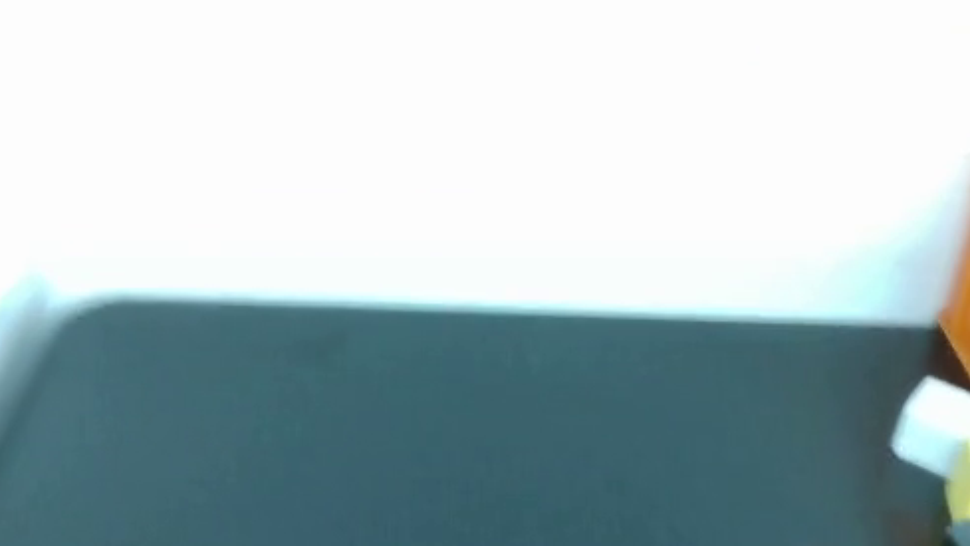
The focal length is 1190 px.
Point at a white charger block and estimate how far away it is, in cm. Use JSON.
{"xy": [941, 415], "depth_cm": 57.0}
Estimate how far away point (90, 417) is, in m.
0.554
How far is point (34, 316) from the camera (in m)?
0.621
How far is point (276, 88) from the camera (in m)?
0.594
